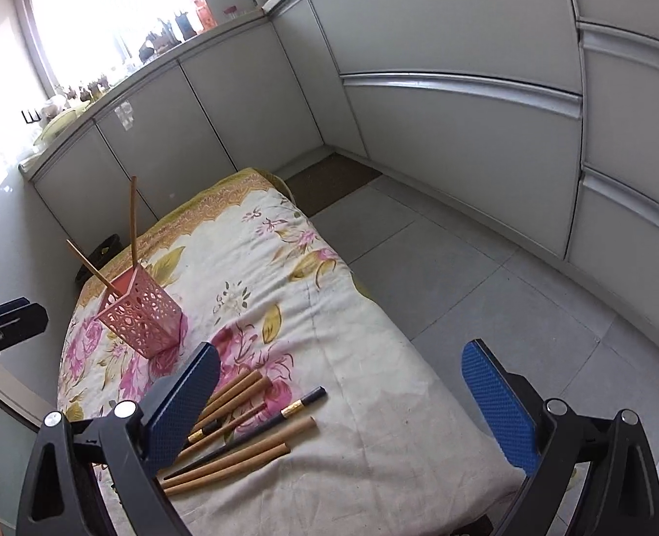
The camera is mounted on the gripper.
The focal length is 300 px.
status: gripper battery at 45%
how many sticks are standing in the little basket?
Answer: two
Check whether the distance from the camera to the surface at column 358, row 448 is below 47 cm.
Answer: Yes
How far is the surface at column 399, row 225 from me, looking through this camera in cm? Answer in a sentence.
Answer: Its depth is about 84.5 cm.
Give me the range from the camera to the surface at column 125, row 395. Answer in cm. Tell me briefly.
Answer: Looks like 32.0 cm.
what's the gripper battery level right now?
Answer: 45%
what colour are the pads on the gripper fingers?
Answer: blue
Ranking the low table at pixel column 372, row 451 and the chopsticks at pixel column 245, row 432 by distance from the camera, which comes out farther? Tell me briefly.
Answer: The chopsticks, by depth.
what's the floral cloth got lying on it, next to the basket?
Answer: a bunch of loose sticks is lying on the cloth next to the basket.
